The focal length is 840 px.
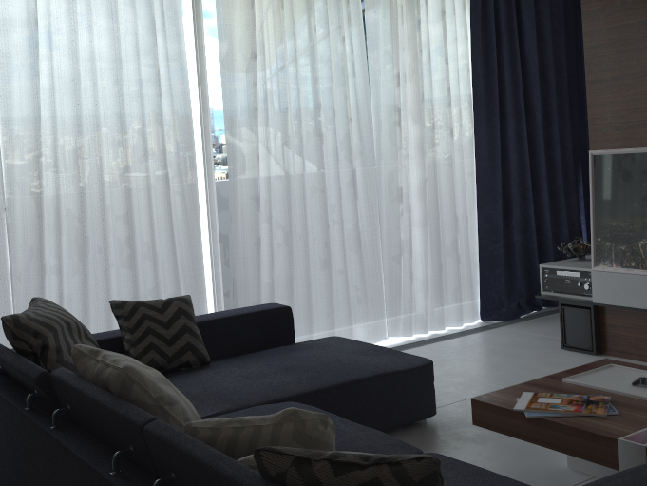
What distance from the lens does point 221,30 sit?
4.87 m

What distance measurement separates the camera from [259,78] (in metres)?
5.04

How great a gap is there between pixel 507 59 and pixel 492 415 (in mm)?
3763

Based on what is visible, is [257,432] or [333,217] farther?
[333,217]

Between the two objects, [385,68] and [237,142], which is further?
[385,68]

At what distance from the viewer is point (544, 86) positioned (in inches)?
255

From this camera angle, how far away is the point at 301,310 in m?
5.29

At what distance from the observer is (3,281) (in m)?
4.26

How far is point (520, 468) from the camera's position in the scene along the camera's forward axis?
341 centimetres

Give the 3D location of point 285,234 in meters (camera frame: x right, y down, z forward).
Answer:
(-0.24, -0.05, 5.17)

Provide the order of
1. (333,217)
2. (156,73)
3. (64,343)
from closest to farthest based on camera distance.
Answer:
(64,343)
(156,73)
(333,217)

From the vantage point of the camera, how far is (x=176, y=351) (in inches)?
154

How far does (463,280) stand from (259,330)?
2168 millimetres

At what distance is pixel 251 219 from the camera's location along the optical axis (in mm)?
5026

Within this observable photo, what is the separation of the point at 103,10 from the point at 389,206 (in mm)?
2274

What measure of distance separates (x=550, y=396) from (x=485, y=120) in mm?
3345

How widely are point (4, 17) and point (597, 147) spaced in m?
3.37

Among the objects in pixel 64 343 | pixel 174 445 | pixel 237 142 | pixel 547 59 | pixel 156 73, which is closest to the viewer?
pixel 174 445

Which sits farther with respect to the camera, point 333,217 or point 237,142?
point 333,217

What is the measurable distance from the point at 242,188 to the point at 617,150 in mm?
2169

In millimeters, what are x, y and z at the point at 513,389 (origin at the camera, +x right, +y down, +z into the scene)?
(724, 556, 3288)

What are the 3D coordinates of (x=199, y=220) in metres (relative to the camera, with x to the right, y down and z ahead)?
(-0.72, -0.13, 4.89)

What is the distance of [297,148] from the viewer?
5.21 metres
